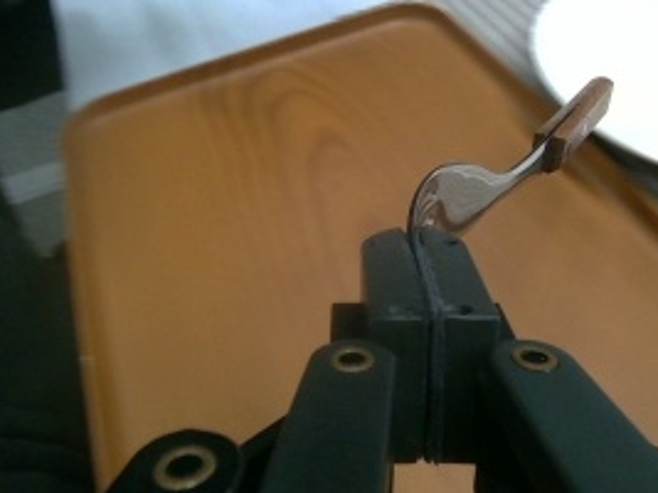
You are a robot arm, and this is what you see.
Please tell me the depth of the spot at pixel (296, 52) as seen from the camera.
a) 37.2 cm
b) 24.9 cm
a
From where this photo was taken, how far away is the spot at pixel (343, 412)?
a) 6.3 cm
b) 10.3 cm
a
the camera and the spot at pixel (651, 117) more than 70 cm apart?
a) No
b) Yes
a
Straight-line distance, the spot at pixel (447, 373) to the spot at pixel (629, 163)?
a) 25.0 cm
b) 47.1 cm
a
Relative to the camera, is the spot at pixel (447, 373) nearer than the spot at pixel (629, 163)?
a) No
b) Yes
b
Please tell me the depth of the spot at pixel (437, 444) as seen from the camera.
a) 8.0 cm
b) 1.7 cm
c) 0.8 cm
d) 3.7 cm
a
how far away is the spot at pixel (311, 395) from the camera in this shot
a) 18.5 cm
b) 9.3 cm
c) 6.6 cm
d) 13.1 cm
c
